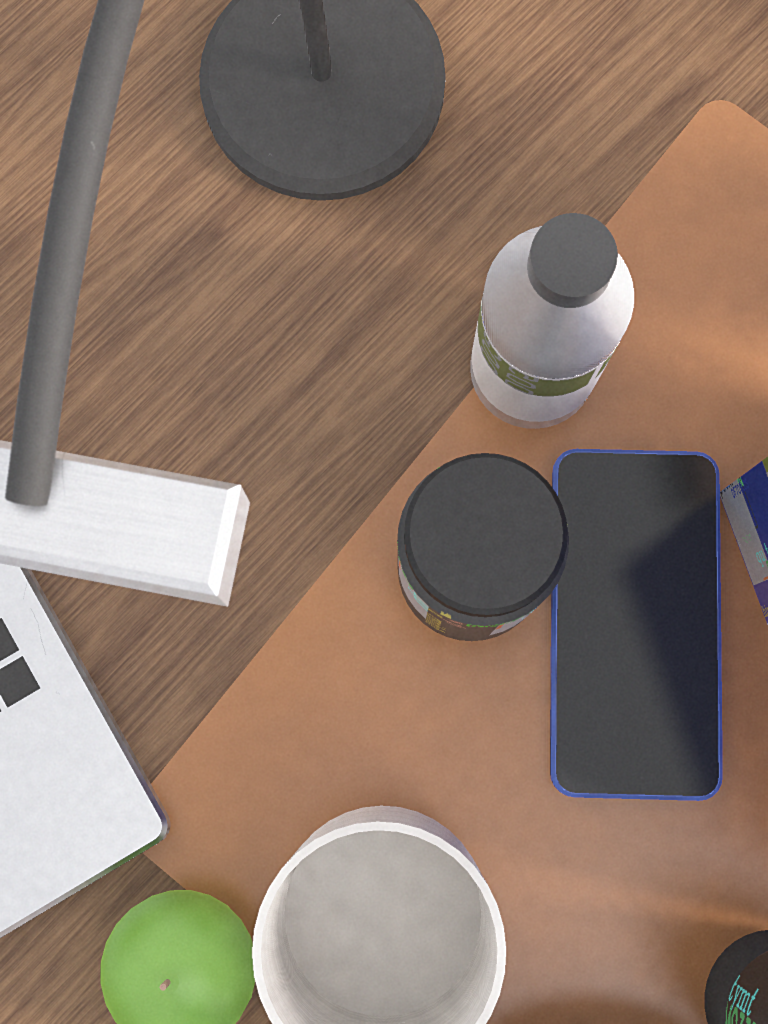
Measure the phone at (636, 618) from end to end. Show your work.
Physical size: about 15.0 cm
Edge pixels: (636, 450), (636, 798)
Size in pixels = 798 - 450 = 348 px
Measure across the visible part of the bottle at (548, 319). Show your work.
Physical size: about 5.4 cm
Edge pixels: (485, 285), (612, 354)
Size in pixels = sqrt((612 - 485)^2 + (354 - 285)^2) = 145 px
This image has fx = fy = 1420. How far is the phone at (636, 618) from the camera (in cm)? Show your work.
Distance = focal length * physical size / size in pixels = 1420 * 15.0 / 348 = 61.2 cm
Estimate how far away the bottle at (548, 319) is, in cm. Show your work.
Distance = focal length * physical size / size in pixels = 1420 * 5.4 / 145 = 52.9 cm
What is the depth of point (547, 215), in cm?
65.0
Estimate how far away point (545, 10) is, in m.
0.665
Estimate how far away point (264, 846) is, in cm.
60.8
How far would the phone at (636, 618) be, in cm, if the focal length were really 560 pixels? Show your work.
Distance = focal length * physical size / size in pixels = 560 * 15.0 / 348 = 24.1 cm
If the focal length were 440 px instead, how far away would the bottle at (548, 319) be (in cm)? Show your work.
Distance = focal length * physical size / size in pixels = 440 * 5.4 / 145 = 16.4 cm
